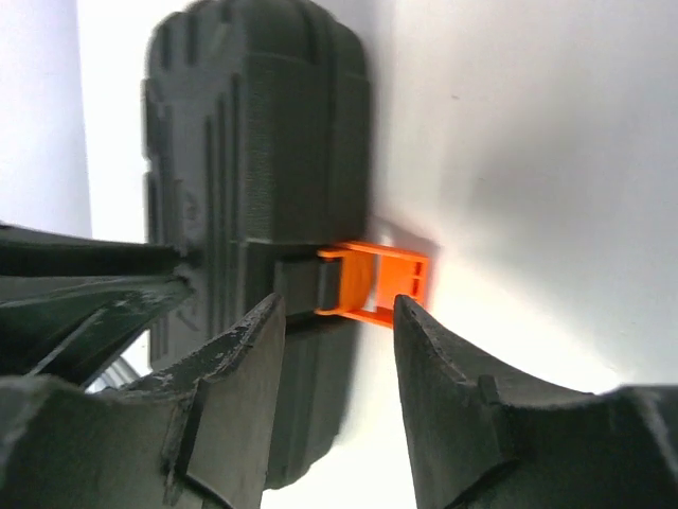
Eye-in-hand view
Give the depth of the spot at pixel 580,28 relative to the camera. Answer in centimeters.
13.1
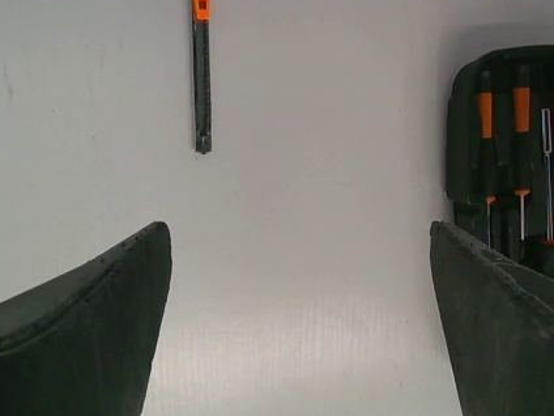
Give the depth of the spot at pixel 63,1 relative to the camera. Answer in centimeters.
27.7
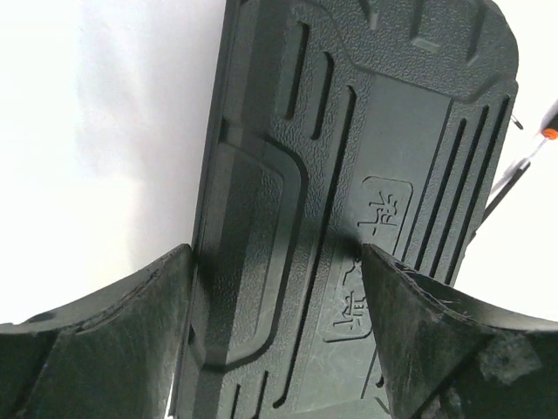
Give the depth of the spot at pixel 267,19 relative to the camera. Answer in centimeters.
10.4
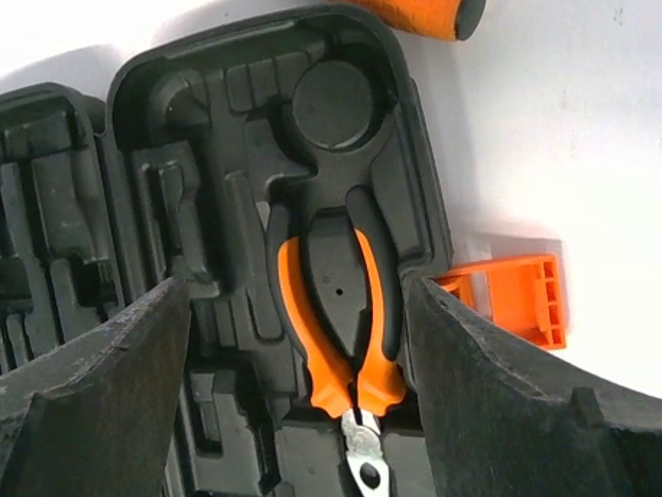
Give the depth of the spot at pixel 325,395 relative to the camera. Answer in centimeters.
24.8
